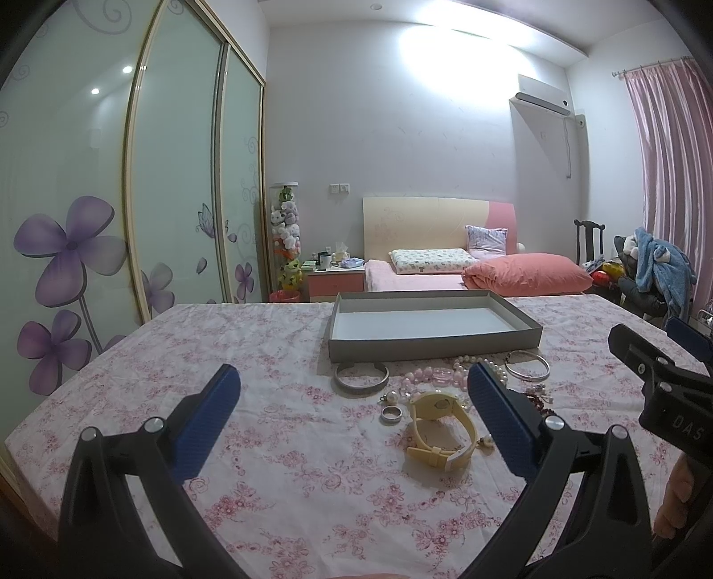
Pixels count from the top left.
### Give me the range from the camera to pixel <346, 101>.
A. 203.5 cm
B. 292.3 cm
A

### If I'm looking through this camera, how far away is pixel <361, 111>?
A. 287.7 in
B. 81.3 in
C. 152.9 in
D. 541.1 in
B

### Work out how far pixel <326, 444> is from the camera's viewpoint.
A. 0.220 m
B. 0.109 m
A

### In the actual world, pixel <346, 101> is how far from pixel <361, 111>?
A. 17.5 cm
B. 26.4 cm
A

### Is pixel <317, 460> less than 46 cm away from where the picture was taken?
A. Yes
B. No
A

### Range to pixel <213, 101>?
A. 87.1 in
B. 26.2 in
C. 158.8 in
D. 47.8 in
D

